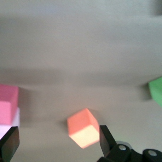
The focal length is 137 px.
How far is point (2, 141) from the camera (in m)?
0.117
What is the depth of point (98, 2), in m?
0.248
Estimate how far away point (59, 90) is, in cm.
32.9
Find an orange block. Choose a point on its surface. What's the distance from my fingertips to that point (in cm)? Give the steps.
Where the fingertips would meet: at (59, 127), depth ≈ 16.4 cm
Orange block: at (83, 133), depth ≈ 31.9 cm
Forward = object depth − fingertip depth = 31.9 − 16.4 = 15.5 cm
Right of the fingertips ≈ 4.6 cm
Down from the fingertips ≈ 7.0 cm
Straight-line distance = √(forward² + right² + down²) = √(15.5² + 4.6² + 7.0²) = 17.6 cm
